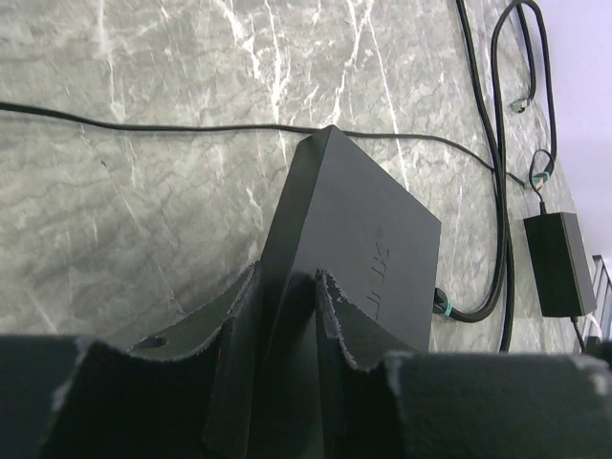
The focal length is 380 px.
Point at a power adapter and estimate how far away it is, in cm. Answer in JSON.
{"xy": [559, 263], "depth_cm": 37.1}
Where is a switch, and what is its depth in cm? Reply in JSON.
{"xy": [354, 220], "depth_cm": 17.2}
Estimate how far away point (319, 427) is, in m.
0.142
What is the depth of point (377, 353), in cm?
7.1
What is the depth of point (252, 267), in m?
0.144
